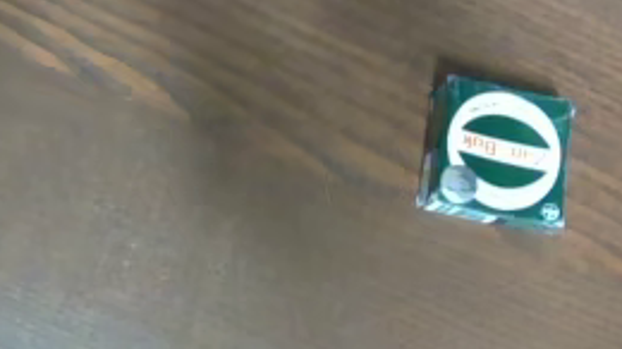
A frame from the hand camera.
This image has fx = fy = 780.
Question: Depth of the surface at <360, 309> from the viewer?
(a) 75cm (b) 37cm
Answer: b

Question: Range to the surface at <388, 149>?
(a) 21cm (b) 6cm (c) 39cm (d) 11cm
Answer: c

Question: What's the depth to the surface at <77, 5>?
(a) 87cm (b) 25cm (c) 37cm (d) 57cm
Answer: c

Question: the depth at the surface at <22, 302>?
(a) 57cm (b) 34cm
Answer: b

Question: In this picture, how far from the camera is the surface at <218, 192>?
(a) 6cm (b) 37cm (c) 10cm (d) 20cm
Answer: b

Question: depth of the surface at <238, 161>
(a) 125cm (b) 68cm (c) 37cm (d) 228cm
Answer: c

